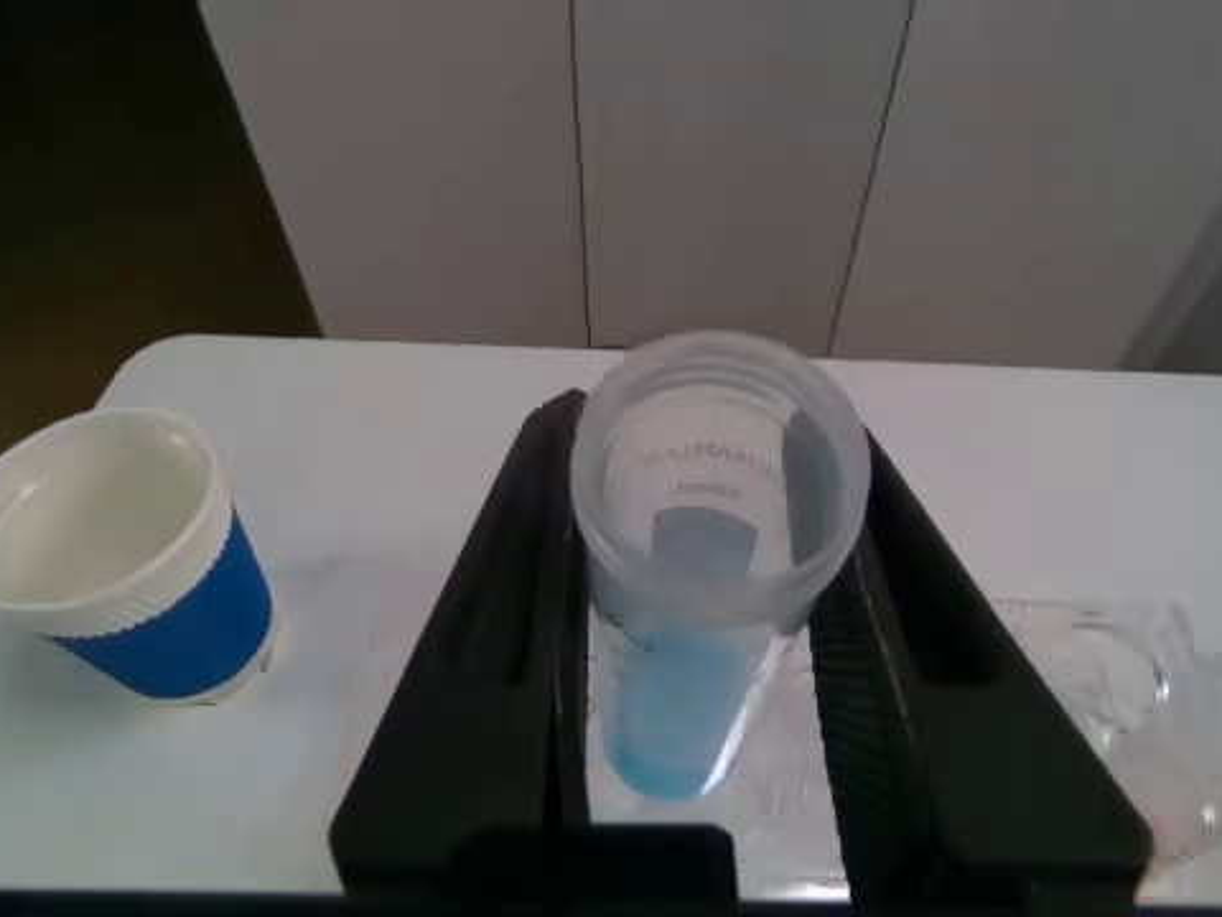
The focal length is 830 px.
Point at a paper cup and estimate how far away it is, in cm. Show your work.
Position in the image: (95, 533)
Opposite edges: (73, 650), (198, 431)
Span in pixels = √((198 − 73)² + (650 − 431)²) = 252 px
Physical span ≈ 7.6 cm
Depth = focal length × physical span ÷ span in pixels = 830 × 7.6 ÷ 252 = 25.0 cm
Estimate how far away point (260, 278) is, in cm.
168.2
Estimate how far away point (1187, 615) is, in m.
0.316
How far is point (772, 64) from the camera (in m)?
0.958
